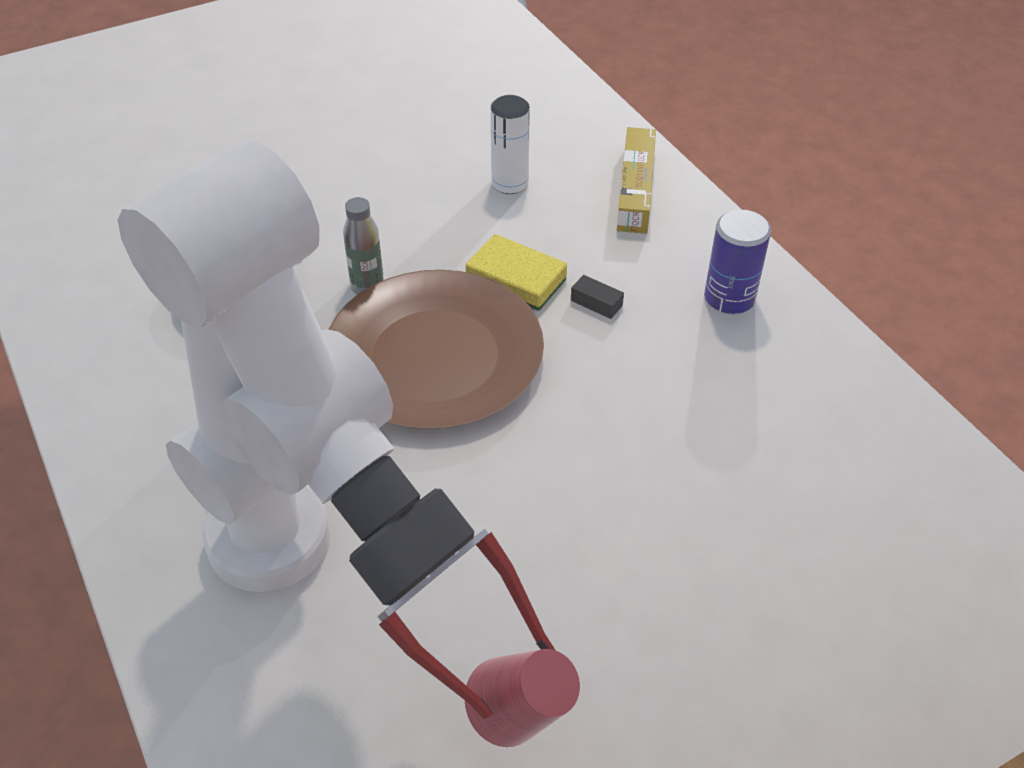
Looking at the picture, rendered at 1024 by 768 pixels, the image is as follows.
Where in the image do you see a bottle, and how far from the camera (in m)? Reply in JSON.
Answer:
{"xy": [362, 245], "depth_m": 1.378}

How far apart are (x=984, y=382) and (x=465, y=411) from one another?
1528mm

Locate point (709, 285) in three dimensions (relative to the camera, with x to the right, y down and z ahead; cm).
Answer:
(24.9, -12.4, 140.9)

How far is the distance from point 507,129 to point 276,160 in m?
0.731

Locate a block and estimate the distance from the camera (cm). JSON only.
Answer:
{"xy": [597, 296], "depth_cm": 140.9}

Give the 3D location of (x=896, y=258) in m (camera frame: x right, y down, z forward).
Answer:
(0.912, -0.298, 2.654)

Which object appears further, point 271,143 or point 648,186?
point 271,143

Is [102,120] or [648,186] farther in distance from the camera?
[102,120]

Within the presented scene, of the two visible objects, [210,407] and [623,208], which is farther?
[623,208]

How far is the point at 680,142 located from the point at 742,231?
5.542 ft

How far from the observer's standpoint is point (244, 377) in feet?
2.890

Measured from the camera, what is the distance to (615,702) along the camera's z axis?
3.503 feet

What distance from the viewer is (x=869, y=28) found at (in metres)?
3.341

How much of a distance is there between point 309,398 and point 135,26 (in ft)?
4.108

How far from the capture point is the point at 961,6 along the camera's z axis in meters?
3.427

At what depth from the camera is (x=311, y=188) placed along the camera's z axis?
1.590m

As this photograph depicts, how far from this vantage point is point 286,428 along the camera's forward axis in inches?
34.81

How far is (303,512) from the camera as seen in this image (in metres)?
1.172

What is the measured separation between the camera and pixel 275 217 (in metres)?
0.797
